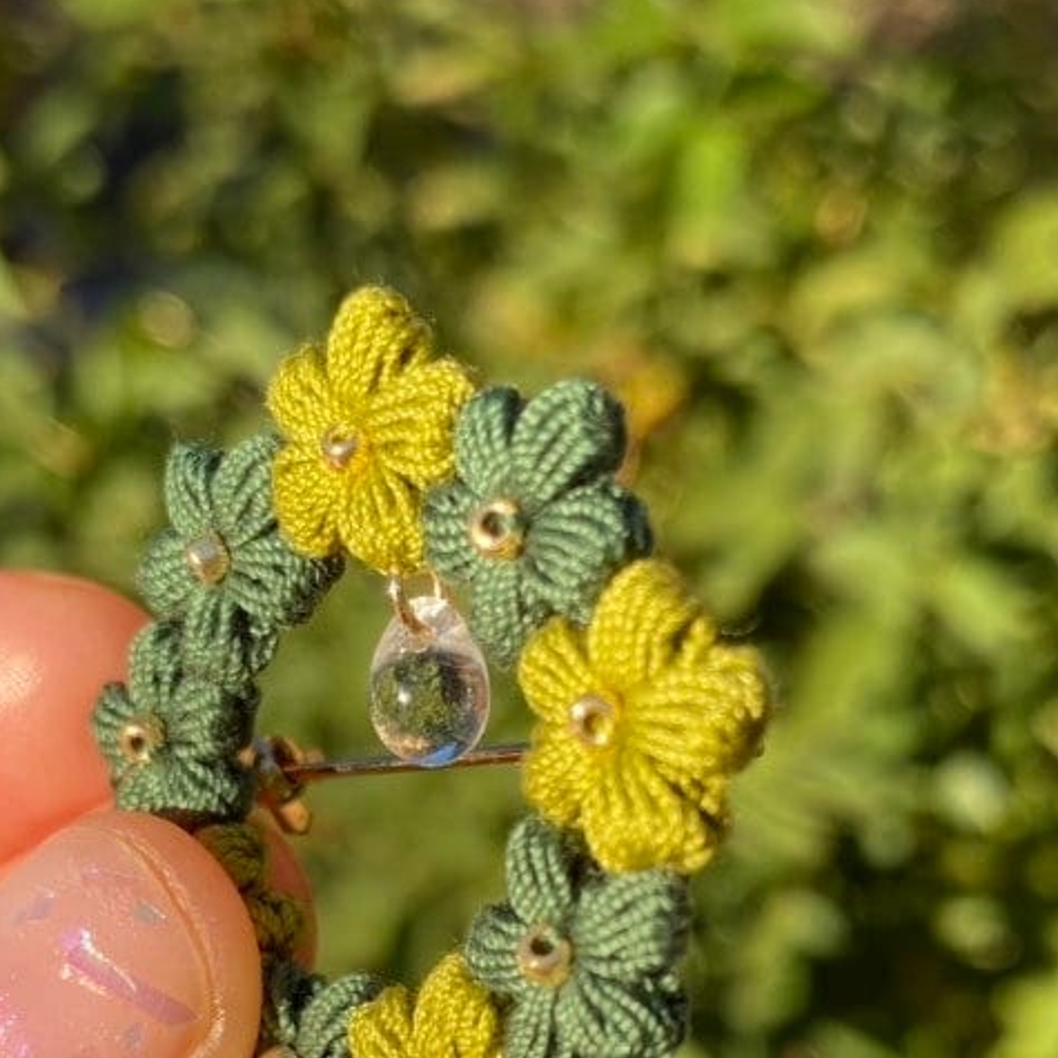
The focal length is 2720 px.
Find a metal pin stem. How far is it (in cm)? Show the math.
Position in the image: (304, 769)
Opposite edges: (255, 782), (529, 751)
Size in pixels = √((529 − 255)² + (782 − 751)²) = 276 px
Actual size ≈ 1.3 cm
Depth = focal length × actual size ÷ size in pixels = 2720 × 1.3 ÷ 276 = 12.8 cm
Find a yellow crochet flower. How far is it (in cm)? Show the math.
Position in the image: (640, 725)
Opposite edges: (638, 564), (640, 869)
Size in pixels = √((640 − 638)² + (869 − 564)²) = 305 px
Actual size ≈ 1.3 cm
Depth = focal length × actual size ÷ size in pixels = 2720 × 1.3 ÷ 305 = 11.6 cm
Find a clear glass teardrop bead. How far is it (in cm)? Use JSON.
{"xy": [428, 682], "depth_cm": 12.1}
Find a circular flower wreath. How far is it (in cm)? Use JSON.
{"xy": [582, 769], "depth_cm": 11.4}
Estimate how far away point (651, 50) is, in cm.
17.4
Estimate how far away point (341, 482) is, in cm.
11.9
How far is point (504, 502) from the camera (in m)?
0.114
